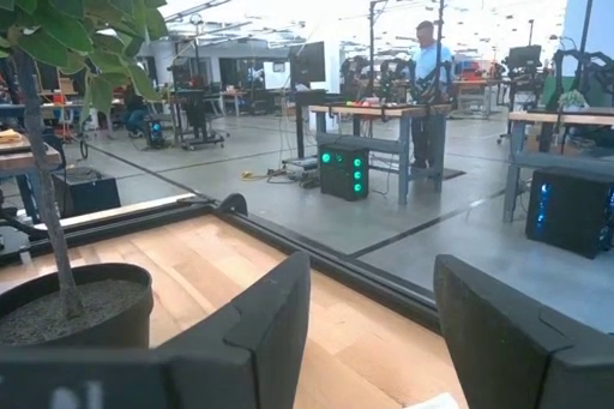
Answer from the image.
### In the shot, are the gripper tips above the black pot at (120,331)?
yes

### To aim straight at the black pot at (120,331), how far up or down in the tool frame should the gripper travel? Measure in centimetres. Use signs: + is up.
-13.2

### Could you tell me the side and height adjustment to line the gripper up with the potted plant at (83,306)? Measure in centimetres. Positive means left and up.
[22.6, -13.1]

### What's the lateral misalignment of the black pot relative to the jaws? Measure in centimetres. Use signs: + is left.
17.8

